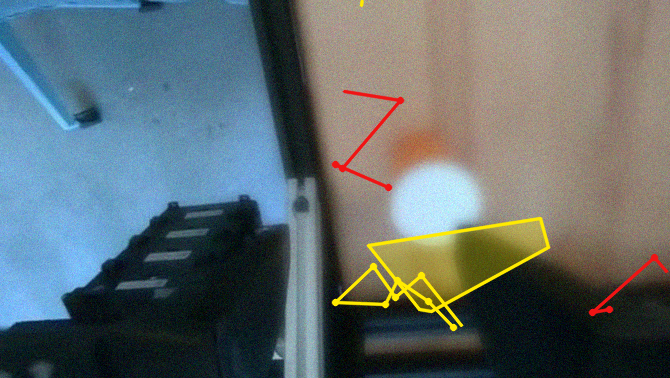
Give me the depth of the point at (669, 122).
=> approx. 23.1 cm
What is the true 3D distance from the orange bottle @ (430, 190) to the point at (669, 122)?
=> approx. 16.6 cm
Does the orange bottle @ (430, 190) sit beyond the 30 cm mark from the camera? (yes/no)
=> no
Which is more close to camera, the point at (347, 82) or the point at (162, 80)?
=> the point at (347, 82)
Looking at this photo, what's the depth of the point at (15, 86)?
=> approx. 113.1 cm
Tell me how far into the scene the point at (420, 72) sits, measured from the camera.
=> approx. 23.8 cm
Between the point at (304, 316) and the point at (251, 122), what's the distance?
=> approx. 92.8 cm
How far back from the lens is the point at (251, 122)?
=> approx. 111.0 cm
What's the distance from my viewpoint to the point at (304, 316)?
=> approx. 24.8 cm
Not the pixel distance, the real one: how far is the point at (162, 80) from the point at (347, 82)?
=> approx. 100.6 cm
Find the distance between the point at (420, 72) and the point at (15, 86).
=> approx. 134.2 cm
